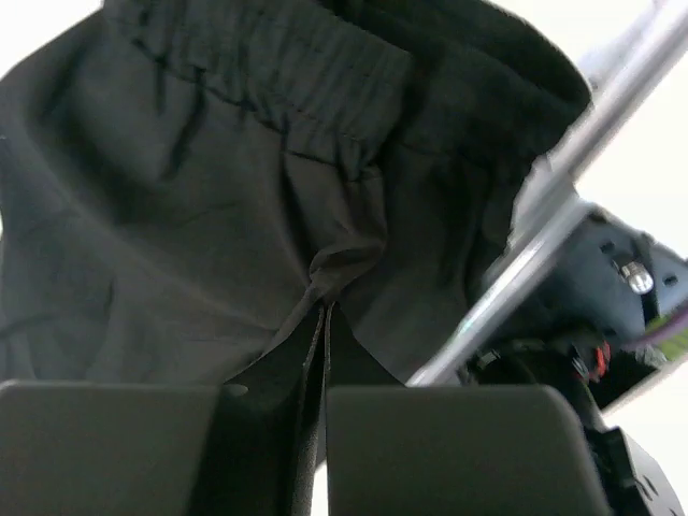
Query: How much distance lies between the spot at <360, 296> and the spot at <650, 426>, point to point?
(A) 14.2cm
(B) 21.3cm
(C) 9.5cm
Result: B
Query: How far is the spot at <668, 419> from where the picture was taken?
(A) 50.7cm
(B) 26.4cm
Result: B
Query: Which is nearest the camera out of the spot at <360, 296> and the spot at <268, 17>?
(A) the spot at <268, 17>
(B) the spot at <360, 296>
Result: A
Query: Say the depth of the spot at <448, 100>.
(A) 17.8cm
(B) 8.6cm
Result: A
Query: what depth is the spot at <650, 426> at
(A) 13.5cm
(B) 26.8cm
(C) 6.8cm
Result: B
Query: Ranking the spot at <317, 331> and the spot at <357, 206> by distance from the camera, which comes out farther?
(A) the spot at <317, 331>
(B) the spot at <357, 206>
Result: B
